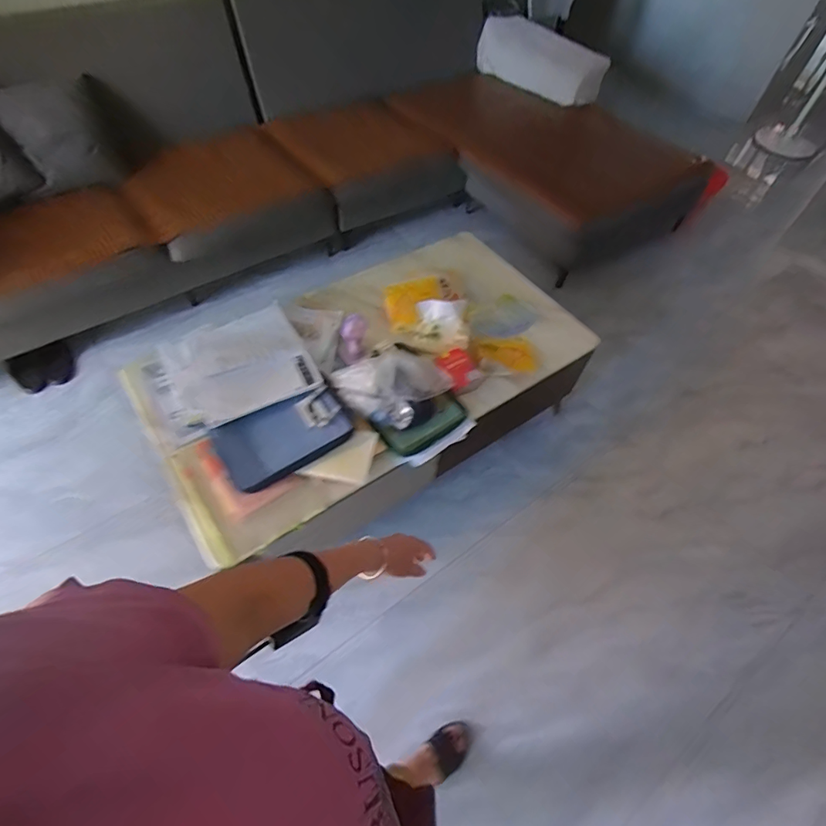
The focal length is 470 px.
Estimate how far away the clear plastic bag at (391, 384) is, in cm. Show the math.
Edge pixels: (355, 362), (414, 424)
Real size ≈ 22.6 cm
Apparent size = √((414 − 355)² + (424 − 362)²) = 86 px
Distance = focal length × real size ÷ apparent size = 470 × 22.6 ÷ 86 = 123.5 cm
